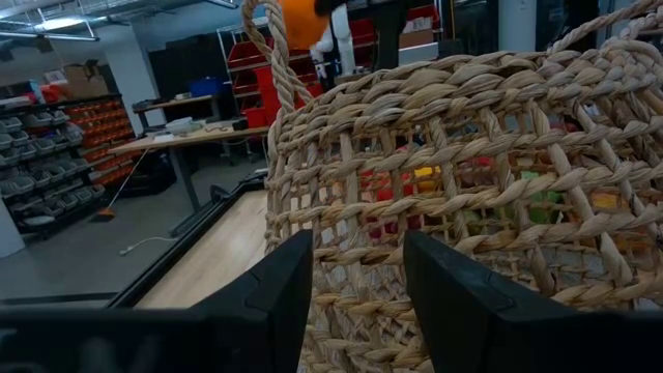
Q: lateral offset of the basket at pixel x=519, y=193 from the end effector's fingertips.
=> 0.060 metres to the right
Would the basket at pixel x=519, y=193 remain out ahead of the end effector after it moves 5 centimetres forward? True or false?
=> False
